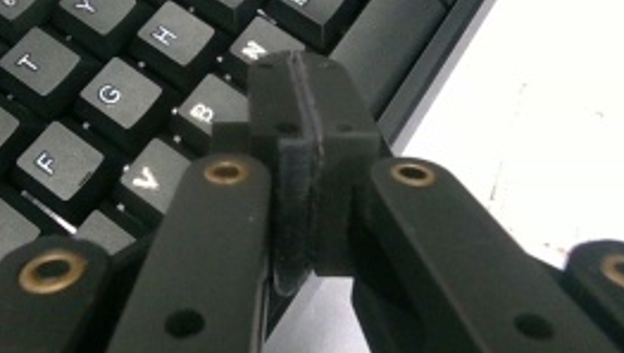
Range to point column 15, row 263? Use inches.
About 2.4 in
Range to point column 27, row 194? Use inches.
About 4.0 in
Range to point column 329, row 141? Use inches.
About 3.2 in
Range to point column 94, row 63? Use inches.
About 4.3 in
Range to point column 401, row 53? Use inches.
About 4.9 in
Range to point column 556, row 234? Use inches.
About 5.3 in
